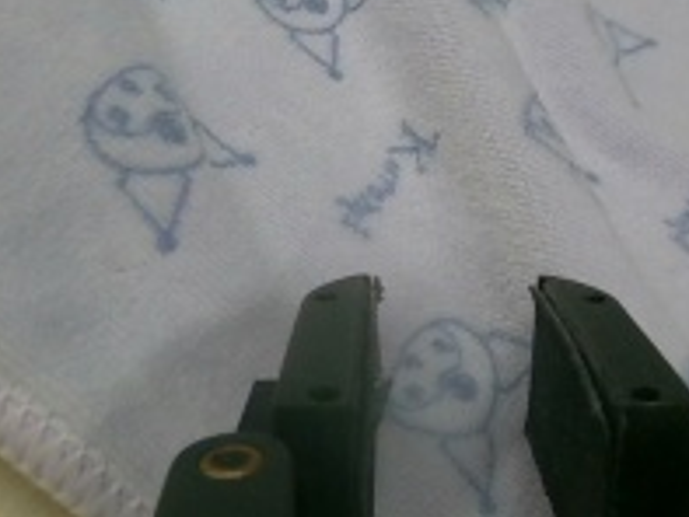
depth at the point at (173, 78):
122 mm
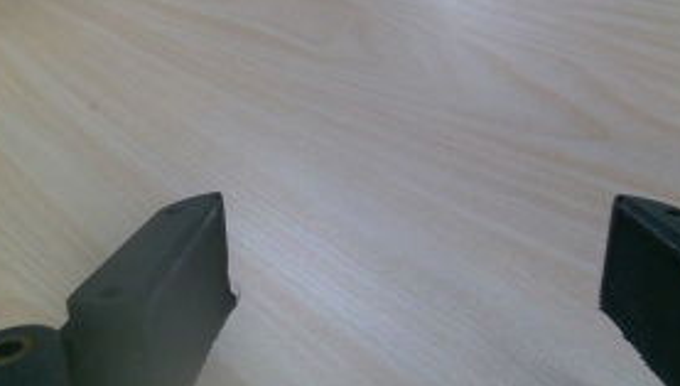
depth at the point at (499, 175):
177 mm
